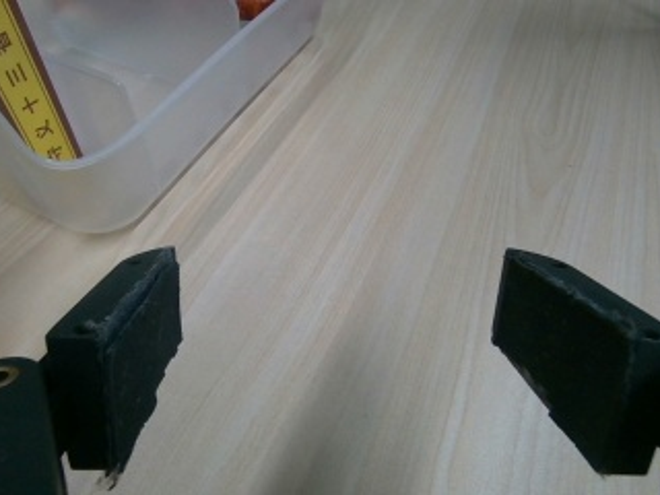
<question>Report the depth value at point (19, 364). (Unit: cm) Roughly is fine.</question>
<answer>Seen from the camera, point (19, 364) lies at a depth of 6 centimetres.</answer>
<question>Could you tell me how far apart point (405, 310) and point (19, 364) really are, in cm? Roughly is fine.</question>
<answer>The 3D distance between point (405, 310) and point (19, 364) comes to 15 centimetres.</answer>
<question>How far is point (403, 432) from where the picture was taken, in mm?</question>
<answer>In camera coordinates, point (403, 432) has a depth of 158 millimetres.</answer>
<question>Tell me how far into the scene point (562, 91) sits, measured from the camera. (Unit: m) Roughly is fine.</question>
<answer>Point (562, 91) is at a depth of 0.29 metres.</answer>
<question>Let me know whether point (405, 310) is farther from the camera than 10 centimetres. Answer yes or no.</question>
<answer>yes</answer>
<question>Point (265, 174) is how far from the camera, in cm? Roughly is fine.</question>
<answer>Along the camera's viewing axis, point (265, 174) is 22 centimetres out.</answer>
